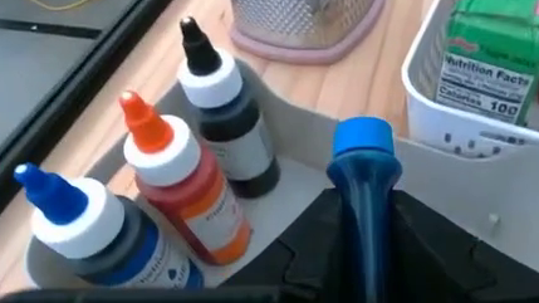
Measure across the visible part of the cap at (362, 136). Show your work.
Real size ≈ 1.5 cm
Endpoints: (335, 137), (393, 135)
Apparent size = √((393 - 335)² + (137 - 135)²) = 58 px
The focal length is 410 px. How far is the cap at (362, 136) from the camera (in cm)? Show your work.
Distance = focal length × real size / apparent size = 410 × 1.5 / 58 = 10.6 cm
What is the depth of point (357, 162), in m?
0.10
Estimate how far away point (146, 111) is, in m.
0.15
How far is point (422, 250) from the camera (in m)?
0.07
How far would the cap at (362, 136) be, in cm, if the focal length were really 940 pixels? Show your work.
Distance = focal length × real size / apparent size = 940 × 1.5 / 58 = 24.3 cm
